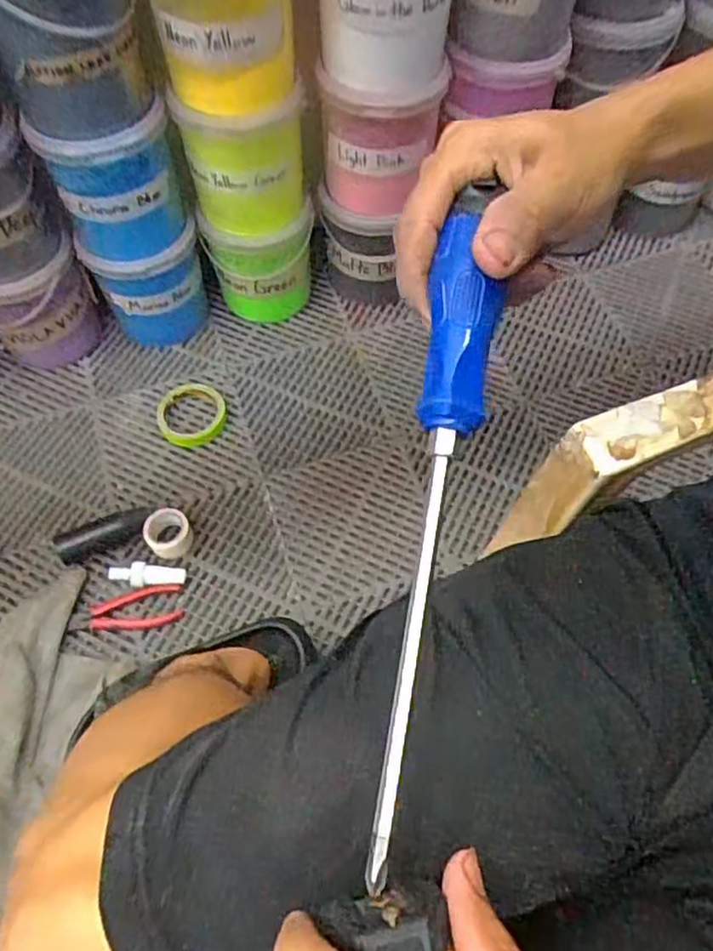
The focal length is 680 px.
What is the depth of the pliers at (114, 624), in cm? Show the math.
Edge pixels: (68, 632), (184, 612)
Actual size across the view ≈ 14.4 cm
Size in the image = √((184 - 68)² + (632 - 612)²) = 118 px
Distance from the camera = focal length · actual size / size in the image = 680 · 14.4 / 118 = 83.0 cm
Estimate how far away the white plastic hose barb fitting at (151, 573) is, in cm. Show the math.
Edge pixels: (107, 574), (187, 574)
Actual size across the view ≈ 10.0 cm
Size in the image = 187 - 107 = 80 px
Distance from the camera = focal length · actual size / size in the image = 680 · 10.0 / 80 = 85.0 cm
